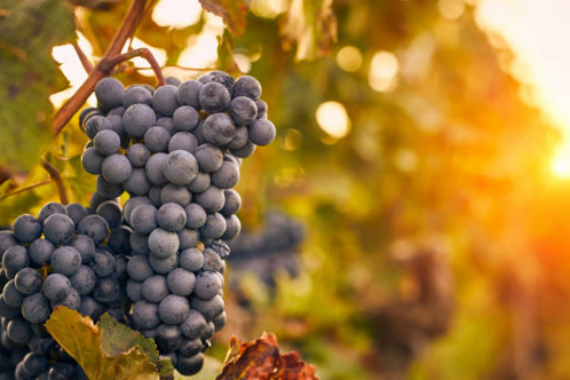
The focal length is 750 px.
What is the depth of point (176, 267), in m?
0.35
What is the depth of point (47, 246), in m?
0.34
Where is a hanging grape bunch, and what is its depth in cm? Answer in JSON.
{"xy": [176, 197], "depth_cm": 34.4}
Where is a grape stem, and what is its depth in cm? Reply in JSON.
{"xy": [62, 112], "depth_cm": 35.3}
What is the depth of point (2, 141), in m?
0.28
